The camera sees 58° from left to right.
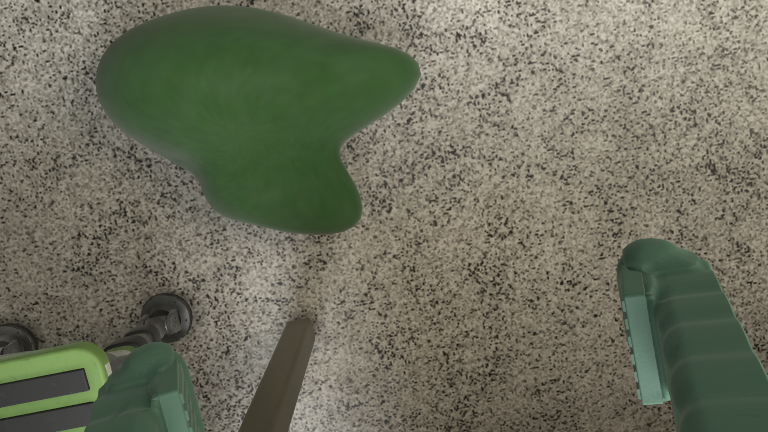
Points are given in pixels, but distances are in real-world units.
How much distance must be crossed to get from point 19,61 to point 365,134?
0.643 m

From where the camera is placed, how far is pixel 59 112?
126.4 centimetres

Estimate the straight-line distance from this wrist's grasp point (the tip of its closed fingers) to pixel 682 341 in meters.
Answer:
0.098

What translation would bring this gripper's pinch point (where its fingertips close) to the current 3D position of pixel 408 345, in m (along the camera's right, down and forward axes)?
(0.040, 0.208, 1.106)

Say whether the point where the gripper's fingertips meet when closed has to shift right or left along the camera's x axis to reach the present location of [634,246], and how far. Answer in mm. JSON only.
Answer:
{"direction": "right", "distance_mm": 70}

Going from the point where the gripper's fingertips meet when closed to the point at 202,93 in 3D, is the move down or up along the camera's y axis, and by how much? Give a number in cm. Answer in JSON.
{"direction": "up", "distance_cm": 23.0}

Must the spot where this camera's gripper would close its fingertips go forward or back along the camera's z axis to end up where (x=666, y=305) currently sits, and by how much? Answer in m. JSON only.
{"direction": "back", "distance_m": 0.052}

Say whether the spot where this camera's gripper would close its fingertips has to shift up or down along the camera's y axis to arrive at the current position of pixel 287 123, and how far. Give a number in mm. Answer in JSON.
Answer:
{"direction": "up", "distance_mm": 189}

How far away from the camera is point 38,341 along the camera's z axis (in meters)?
1.335

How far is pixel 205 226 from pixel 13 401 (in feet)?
1.775

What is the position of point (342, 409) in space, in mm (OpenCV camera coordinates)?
(-82, 383, 1356)

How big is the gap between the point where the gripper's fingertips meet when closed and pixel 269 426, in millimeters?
699

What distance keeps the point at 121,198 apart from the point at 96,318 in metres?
0.242

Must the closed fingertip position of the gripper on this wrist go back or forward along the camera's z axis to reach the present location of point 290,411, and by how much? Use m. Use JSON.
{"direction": "forward", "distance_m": 0.758}

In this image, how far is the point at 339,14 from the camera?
4.053 ft

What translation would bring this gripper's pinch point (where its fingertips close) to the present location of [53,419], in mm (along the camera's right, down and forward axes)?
(-396, 195, 577)

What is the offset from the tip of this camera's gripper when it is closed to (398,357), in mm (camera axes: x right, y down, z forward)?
(21, 232, 1110)

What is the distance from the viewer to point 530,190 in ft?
4.220

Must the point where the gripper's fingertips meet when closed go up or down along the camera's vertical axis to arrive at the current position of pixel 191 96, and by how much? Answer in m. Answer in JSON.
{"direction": "up", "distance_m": 0.226}

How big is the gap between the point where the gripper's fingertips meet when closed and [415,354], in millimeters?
1133
